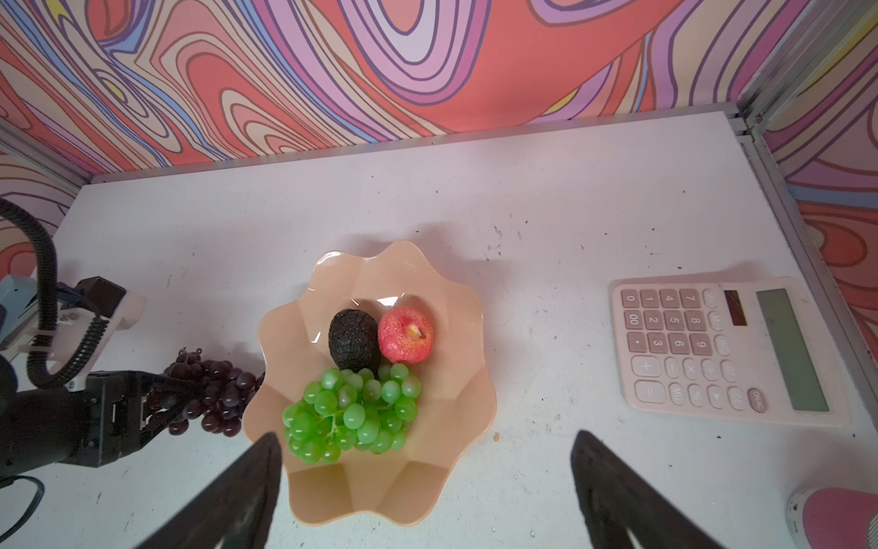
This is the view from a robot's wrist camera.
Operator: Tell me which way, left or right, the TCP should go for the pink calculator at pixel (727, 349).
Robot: Right.
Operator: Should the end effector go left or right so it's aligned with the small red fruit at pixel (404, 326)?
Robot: Left.
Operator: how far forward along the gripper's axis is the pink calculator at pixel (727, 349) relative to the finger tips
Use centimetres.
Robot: 17.6 centimetres.
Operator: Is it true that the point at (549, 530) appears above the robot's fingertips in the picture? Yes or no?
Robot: No.
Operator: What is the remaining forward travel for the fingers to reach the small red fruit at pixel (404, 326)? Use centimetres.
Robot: 20.3 centimetres.
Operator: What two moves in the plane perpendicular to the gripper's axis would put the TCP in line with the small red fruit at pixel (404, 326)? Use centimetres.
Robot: 2.6 centimetres to the left; 10.2 centimetres down.
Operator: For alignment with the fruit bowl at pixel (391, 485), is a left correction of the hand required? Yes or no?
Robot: Yes.
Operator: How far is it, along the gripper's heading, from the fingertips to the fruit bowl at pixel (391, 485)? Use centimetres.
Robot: 11.1 centimetres.
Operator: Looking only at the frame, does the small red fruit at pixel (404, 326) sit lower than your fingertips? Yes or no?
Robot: No.
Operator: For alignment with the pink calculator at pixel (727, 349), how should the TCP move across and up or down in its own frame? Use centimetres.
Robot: 28.9 centimetres to the right; 10.6 centimetres down.
